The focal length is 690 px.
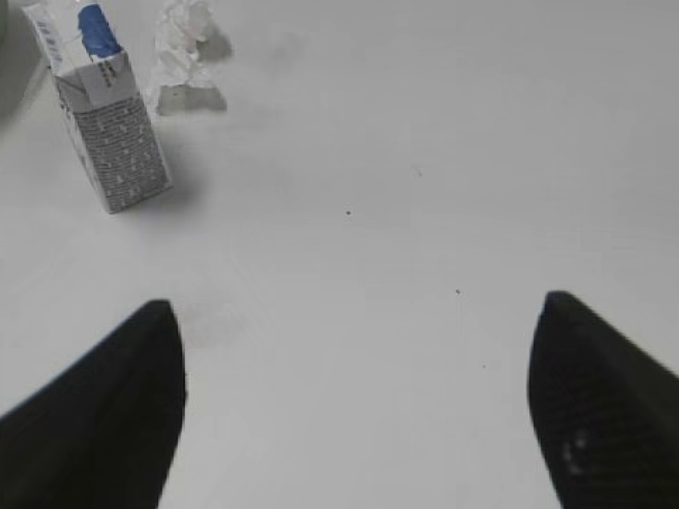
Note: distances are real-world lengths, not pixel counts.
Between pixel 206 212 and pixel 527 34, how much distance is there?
10.61 inches

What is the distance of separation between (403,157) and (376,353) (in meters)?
0.135

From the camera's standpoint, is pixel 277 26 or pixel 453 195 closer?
pixel 453 195

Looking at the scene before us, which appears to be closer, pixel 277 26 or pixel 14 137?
pixel 14 137

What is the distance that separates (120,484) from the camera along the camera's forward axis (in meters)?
0.095

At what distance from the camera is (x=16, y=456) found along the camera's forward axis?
0.077 m

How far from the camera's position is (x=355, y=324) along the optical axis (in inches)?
14.34

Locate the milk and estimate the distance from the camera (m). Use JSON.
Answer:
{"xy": [102, 105], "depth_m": 0.344}

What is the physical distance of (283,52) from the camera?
48.6 centimetres

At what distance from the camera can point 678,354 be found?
0.353m

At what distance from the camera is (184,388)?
0.403 ft

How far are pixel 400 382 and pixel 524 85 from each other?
0.236 metres

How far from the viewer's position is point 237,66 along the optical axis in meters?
0.478

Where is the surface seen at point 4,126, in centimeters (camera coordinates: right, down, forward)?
(-21.2, -8.2, 44.7)

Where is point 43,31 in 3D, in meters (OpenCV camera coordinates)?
(-0.147, -0.111, 0.347)

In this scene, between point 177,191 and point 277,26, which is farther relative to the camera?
point 277,26

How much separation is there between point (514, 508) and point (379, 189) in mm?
190

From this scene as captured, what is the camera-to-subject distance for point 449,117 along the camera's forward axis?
0.449 meters
